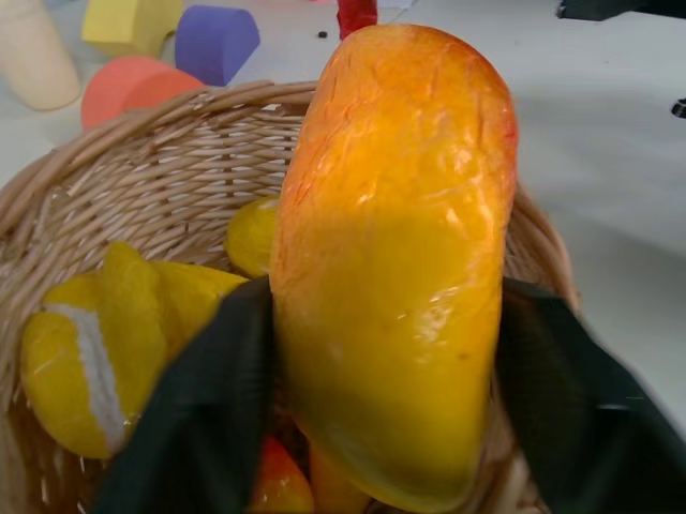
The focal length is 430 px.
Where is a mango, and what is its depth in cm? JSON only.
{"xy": [401, 182], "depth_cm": 6.7}
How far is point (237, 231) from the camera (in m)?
0.21
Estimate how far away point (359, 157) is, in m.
0.07
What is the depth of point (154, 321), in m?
0.15
